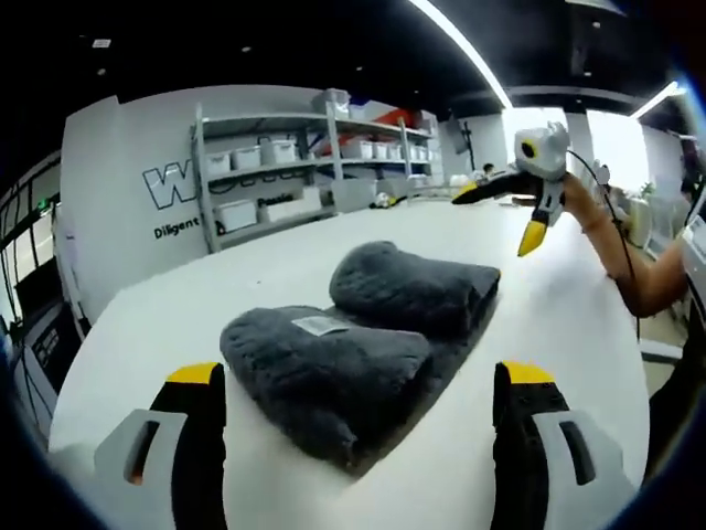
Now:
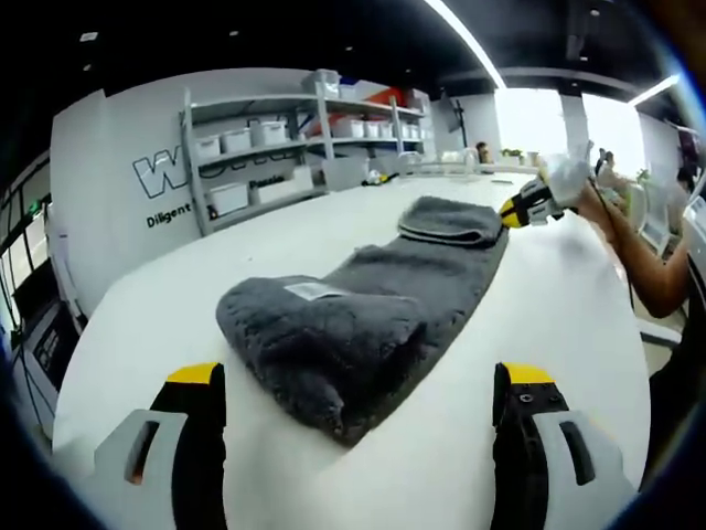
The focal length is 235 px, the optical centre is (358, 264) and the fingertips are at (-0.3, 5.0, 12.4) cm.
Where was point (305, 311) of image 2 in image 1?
[314, 348]
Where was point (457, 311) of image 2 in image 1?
[460, 344]
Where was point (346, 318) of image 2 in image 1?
[356, 355]
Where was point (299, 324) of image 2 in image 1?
[309, 360]
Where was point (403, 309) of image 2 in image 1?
[410, 346]
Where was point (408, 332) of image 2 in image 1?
[416, 368]
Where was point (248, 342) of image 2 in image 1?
[256, 376]
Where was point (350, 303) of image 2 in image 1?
[358, 338]
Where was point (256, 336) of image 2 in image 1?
[264, 370]
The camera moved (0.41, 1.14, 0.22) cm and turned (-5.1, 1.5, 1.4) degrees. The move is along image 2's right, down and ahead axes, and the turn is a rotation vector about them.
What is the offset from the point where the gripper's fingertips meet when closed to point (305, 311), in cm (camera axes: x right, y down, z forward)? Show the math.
Same point in image 1: (314, 348)
Lens distortion: too large to triangulate
Depth by eye ≈ 14.7 cm
Right of the camera = (x − centre x) × depth / focal length = (305 − 358) × 14.7 / 235 = -3.3 cm
Down from the camera = (y − centre y) × depth / focal length = (311 − 264) × 14.7 / 235 = 2.9 cm
Offset = (right, down, depth) − fingertips = (-3.3, 2.9, 14.7) − (-0.3, 5.0, 12.4) = (-3.0, -2.1, 2.3) cm
Between the fingers? no
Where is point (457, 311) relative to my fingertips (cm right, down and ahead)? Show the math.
Same point in image 1: (460, 344)
Lens distortion: too large to triangulate
Depth by eye ≈ 19.2 cm
Right of the camera ≈ 8.8 cm
Down from the camera ≈ 4.2 cm
Offset = (right, down, depth) − fingertips = (8.8, 4.2, 19.2) − (-0.3, 5.0, 12.4) = (9.1, -0.8, 6.8) cm
Between the fingers? no
